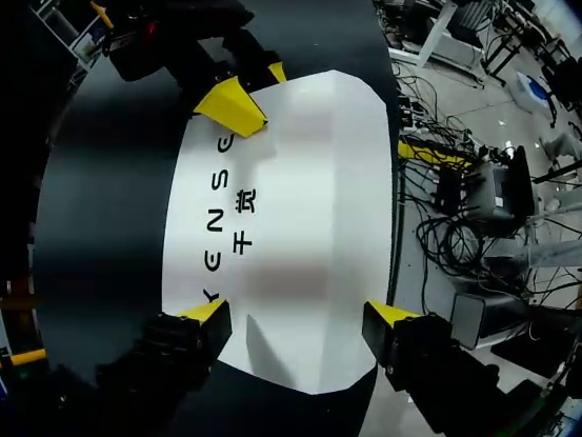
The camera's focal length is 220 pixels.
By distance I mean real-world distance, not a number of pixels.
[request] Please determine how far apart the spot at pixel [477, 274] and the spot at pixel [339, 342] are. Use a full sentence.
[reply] The distance of the spot at pixel [477, 274] from the spot at pixel [339, 342] is about 1.026 meters.
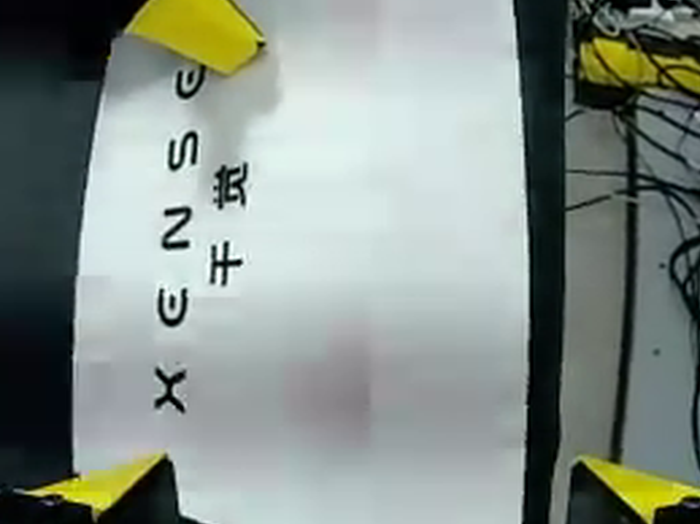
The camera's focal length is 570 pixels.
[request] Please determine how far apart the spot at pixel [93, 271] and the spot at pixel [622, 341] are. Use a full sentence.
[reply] The distance of the spot at pixel [93, 271] from the spot at pixel [622, 341] is about 0.914 meters.
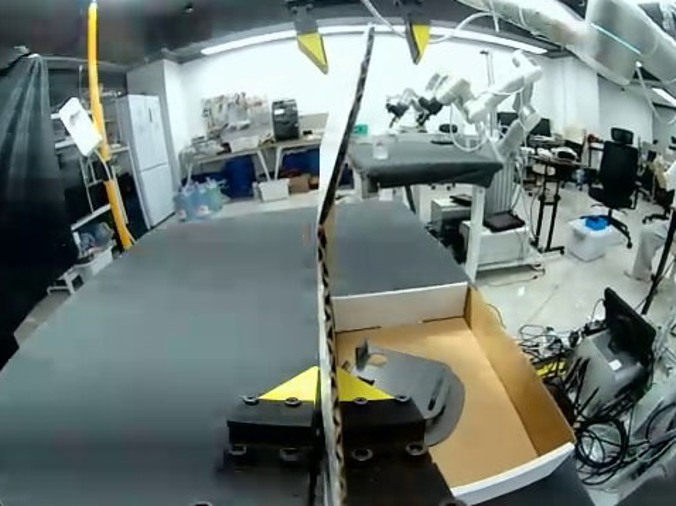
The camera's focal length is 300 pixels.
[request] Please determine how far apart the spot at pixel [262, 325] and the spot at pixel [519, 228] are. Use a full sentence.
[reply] The distance of the spot at pixel [262, 325] from the spot at pixel [519, 228] is about 1.797 meters.
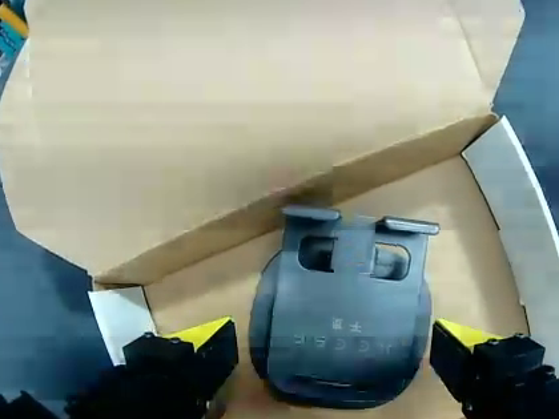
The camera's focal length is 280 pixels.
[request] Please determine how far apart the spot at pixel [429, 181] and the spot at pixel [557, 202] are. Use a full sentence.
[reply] The distance of the spot at pixel [429, 181] from the spot at pixel [557, 202] is about 0.089 meters.
